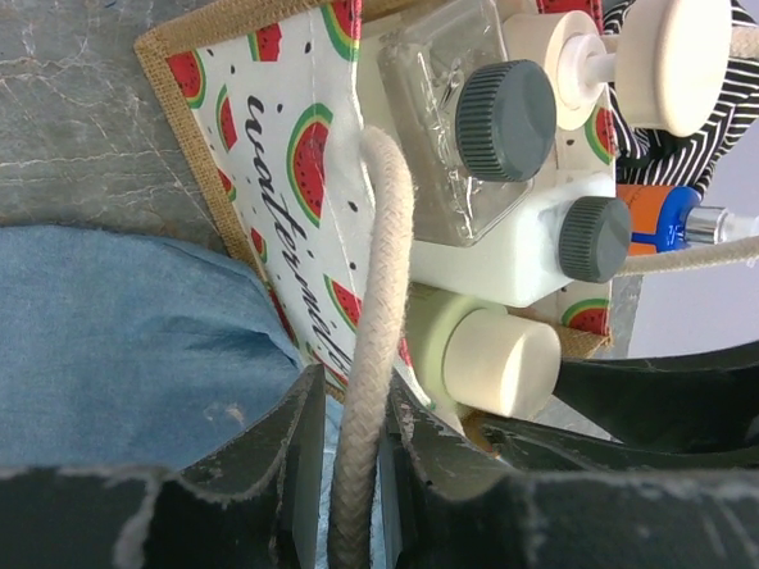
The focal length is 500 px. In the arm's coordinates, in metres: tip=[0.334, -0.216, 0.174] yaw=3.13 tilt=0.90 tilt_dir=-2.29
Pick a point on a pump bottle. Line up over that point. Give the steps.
Pump bottle: at (669, 58)
Going straight down, the gripper lands at: (190, 300)
Error right in the image: about 0.084 m
Error up in the image: about 0.090 m
Image right, in the arm's axes = (cos(yaw), sin(yaw)) = (cos(3.13), sin(3.13)) = (-1.000, 0.012)
Image up, in the arm's axes = (-sin(yaw), cos(yaw)) = (-0.012, -1.000)
Move = error right * image right + error up * image up = 0.084 * (-1.000, 0.012) + 0.090 * (-0.012, -1.000) = (-0.085, -0.089) m
New position = tip + move = (0.334, -0.216) + (-0.085, -0.089) = (0.249, -0.305) m
Distance to move = sqrt((-0.085)^2 + (-0.089)^2) = 0.123 m
Lined up before the move (within 0.02 m)? 0.123 >= 0.02, so no
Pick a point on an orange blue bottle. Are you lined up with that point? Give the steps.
Orange blue bottle: at (645, 218)
Going straight down, the gripper lands at: (190, 300)
Error right in the image: about 0.309 m
Error up in the image: about 0.029 m
Image right, in the arm's axes = (cos(yaw), sin(yaw)) = (cos(3.13), sin(3.13)) = (-1.000, 0.012)
Image up, in the arm's axes = (-sin(yaw), cos(yaw)) = (-0.012, -1.000)
Move = error right * image right + error up * image up = 0.309 * (-1.000, 0.012) + 0.029 * (-0.012, -1.000) = (-0.309, -0.025) m
New position = tip + move = (0.334, -0.216) + (-0.309, -0.025) = (0.025, -0.241) m
Distance to move = sqrt((-0.309)^2 + (-0.025)^2) = 0.310 m
Lined up (within 0.02 m)? 0.310 >= 0.02, so no
